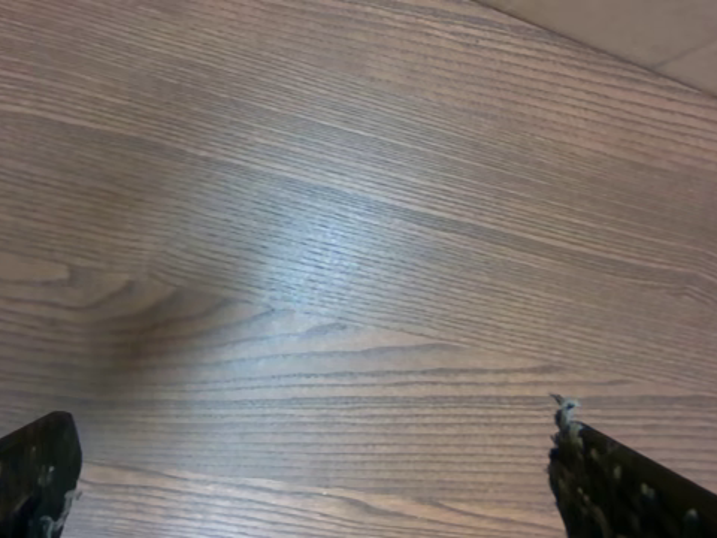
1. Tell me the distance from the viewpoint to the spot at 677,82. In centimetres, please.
I'd estimate 43.5 cm.
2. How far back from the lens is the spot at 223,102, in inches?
About 12.7 in from the camera.
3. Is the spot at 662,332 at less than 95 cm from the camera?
yes
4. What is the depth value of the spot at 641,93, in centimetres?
Roughly 42.6 cm.
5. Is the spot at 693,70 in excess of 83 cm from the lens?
no
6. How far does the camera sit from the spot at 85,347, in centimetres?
30.0 cm from the camera.
